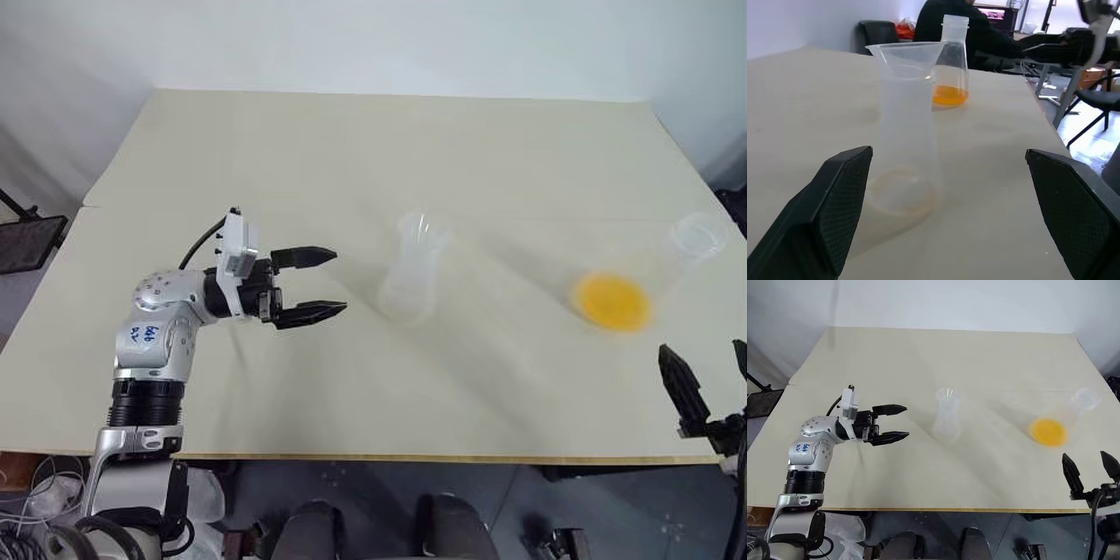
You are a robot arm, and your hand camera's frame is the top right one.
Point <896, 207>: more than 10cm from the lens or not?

yes

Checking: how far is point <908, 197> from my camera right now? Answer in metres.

approximately 0.231m

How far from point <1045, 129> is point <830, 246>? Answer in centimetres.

approximately 43.6cm

